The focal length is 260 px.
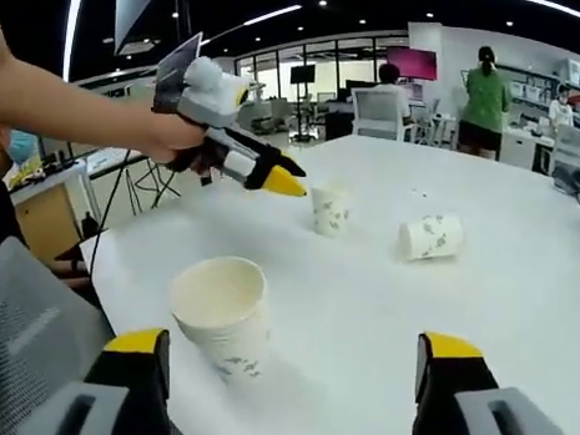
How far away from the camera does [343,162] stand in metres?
0.807

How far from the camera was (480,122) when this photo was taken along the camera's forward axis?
1.716m

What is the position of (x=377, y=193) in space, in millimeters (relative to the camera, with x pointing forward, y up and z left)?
(567, 52, -196)

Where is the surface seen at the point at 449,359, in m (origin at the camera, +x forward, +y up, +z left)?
(0.074, -0.054, -0.059)

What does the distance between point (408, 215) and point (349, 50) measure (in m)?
5.778

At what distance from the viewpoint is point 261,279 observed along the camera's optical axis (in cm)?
18.8

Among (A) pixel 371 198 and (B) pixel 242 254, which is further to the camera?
(A) pixel 371 198

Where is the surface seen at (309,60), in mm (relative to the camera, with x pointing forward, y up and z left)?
(5154, 3540, -446)

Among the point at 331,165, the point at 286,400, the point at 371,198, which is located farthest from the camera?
the point at 331,165

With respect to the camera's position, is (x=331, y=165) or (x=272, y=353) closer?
(x=272, y=353)

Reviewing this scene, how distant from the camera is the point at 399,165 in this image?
76.2cm

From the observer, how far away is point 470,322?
23.2 cm

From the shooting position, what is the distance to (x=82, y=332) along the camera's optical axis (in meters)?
0.217

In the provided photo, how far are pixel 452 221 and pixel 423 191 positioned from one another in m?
0.282

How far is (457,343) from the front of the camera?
3.27 inches

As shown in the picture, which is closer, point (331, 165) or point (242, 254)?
point (242, 254)

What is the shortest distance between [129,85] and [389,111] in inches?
215.04

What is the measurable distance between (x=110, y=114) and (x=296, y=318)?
0.316m

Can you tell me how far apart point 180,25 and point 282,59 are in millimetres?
5609

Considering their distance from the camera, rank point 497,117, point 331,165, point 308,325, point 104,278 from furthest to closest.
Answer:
point 497,117
point 331,165
point 104,278
point 308,325

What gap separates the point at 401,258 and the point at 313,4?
4.533 meters

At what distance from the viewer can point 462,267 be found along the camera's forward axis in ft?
1.046

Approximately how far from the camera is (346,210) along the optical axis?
0.408m
